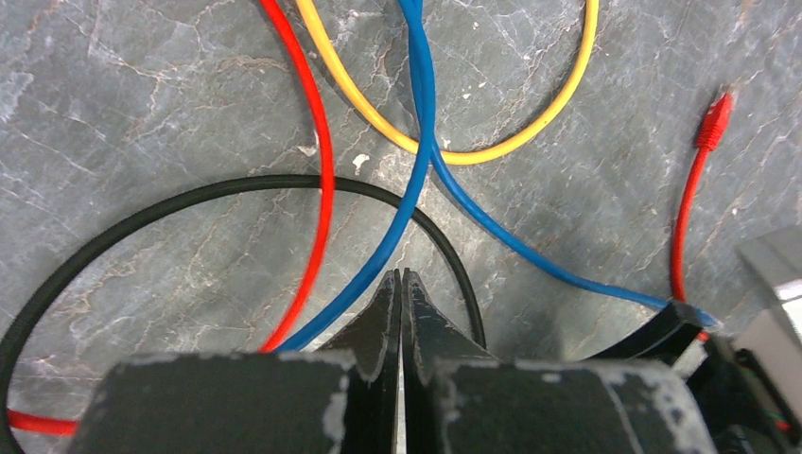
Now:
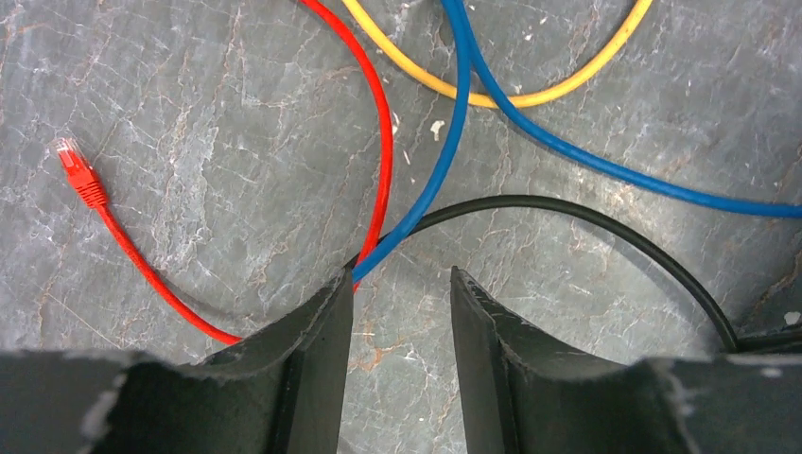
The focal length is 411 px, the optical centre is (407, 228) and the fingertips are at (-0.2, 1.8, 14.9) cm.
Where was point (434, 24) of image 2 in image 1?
[381, 47]
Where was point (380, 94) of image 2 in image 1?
[320, 110]
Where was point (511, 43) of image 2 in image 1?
[450, 96]
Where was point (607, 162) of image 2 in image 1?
[503, 229]
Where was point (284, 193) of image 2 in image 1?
[142, 197]
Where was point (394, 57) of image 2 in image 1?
[335, 70]
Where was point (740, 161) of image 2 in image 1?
[585, 246]
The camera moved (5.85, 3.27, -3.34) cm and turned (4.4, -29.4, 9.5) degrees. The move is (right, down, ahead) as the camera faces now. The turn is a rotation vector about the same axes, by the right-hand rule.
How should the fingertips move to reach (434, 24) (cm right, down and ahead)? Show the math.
Match in image 1: (381, 47)
Lens distortion: small
With the camera's turn undone = (381, 47) rotated by (-4.4, 29.4, -9.5) degrees = (571, 59)
Disparity in x = 571 - 434 = 137 px
Pixels from centre = 571 - 407 = 164 px
Depth = (focal length * move right - pixels from centre * move ahead) / disparity = (411 * 5.85 - 164 * (-3.34)) / 137 = (2404.35 - (-547.76)) / 137 = 2952.11 / 137 = 21.5 cm
Right of the camera = (x - centre x) * depth / focal length = (434 - 407) * 21.5 / 411 = 1.4 cm
Down from the camera = (y - centre y) * depth / focal length = (24 - 228) * 21.5 / 411 = -10.7 cm
From the fingertips = (right, down, depth) - fingertips = (1.4, -10.7, 21.5) - (-0.2, 1.8, 14.9) = (1.6, -12.5, 6.6) cm
Between the fingers? no
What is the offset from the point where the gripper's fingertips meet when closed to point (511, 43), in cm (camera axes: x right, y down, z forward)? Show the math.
Match in image 1: (450, 96)
Lens distortion: small
With the camera's turn undone = (450, 96) rotated by (-4.4, 29.4, -9.5) degrees = (666, 82)
Disparity in x = 666 - 511 = 155 px
Pixels from centre = 666 - 407 = 259 px
Depth = (focal length * move right - pixels from centre * move ahead) / disparity = (411 * 5.85 - 259 * (-3.34)) / 155 = (2404.35 - (-865.06)) / 155 = 3269.41 / 155 = 21.1 cm
Right of the camera = (x - centre x) * depth / focal length = (511 - 407) * 21.1 / 411 = 5.3 cm
Down from the camera = (y - centre y) * depth / focal length = (43 - 228) * 21.1 / 411 = -9.5 cm
From the fingertips = (right, down, depth) - fingertips = (5.3, -9.5, 21.1) - (-0.2, 1.8, 14.9) = (5.5, -11.3, 6.2) cm
Between the fingers? no
